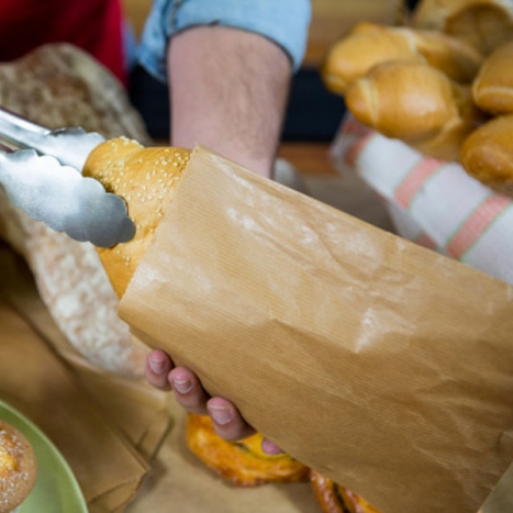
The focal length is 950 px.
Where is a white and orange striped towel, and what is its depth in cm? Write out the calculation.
Location: (432, 199)
Endpoints: (339, 133), (511, 256)
Size in pixels = √((511 − 339)² + (256 − 133)²) = 211 px
True size ≈ 17.9 cm
Depth = focal length × true size ÷ size in pixels = 950 × 17.9 ÷ 211 = 80.6 cm
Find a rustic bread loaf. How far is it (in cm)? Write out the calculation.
Location: (44, 248)
Endpoints: (31, 54), (93, 364)
Size in pixels = √((93 − 31)² + (364 − 54)²) = 316 px
True size ≈ 30.3 cm
Depth = focal length × true size ÷ size in pixels = 950 × 30.3 ÷ 316 = 91.1 cm
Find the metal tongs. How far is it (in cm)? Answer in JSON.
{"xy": [8, 166], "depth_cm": 58.8}
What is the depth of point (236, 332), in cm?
54.3
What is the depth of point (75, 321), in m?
0.802
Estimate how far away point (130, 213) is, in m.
0.576
